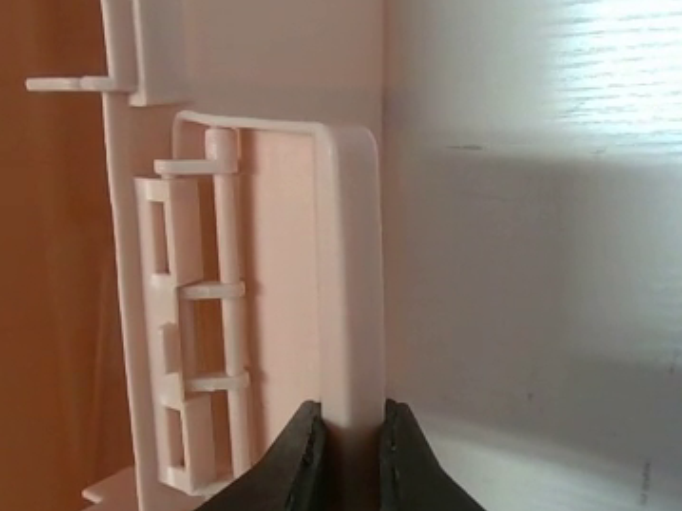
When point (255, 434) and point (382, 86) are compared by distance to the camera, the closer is point (255, 434).
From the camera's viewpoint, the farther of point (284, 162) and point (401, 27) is point (401, 27).
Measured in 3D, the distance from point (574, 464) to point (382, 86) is 12.9 centimetres.
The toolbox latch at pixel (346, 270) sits 12.7 centimetres from the camera.
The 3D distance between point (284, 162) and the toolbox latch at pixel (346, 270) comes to 2.7 centimetres.
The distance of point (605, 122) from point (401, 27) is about 6.9 centimetres.
